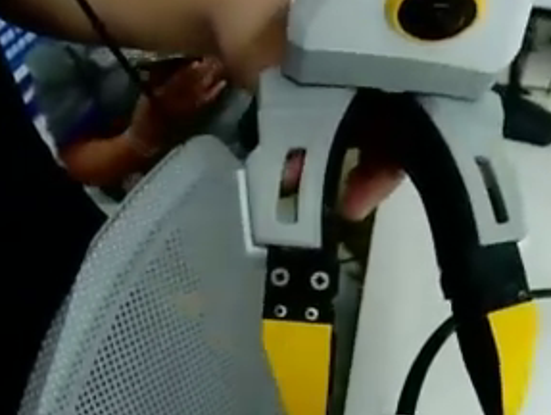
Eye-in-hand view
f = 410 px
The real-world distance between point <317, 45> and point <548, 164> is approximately 35.8 cm.
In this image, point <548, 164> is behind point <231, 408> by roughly 11.8 cm.
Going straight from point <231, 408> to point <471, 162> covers 20.3 cm.
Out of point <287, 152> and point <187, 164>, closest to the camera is point <287, 152>.
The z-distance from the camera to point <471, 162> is 12.9 cm.
